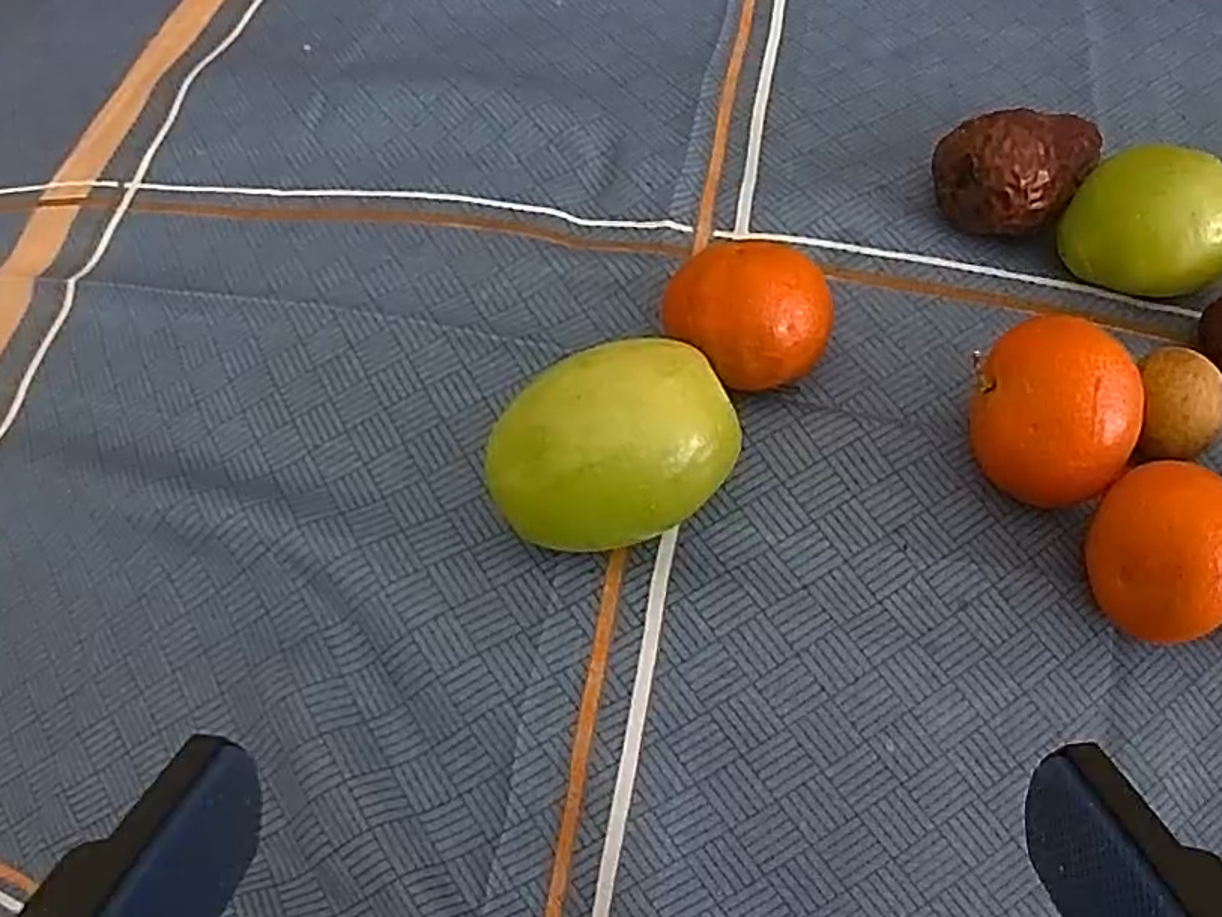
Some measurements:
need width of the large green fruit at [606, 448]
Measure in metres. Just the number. 0.047
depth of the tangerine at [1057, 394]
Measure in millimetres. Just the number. 161
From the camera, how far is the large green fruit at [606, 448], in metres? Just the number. 0.166
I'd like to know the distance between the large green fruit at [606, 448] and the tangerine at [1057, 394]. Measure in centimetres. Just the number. 8.6
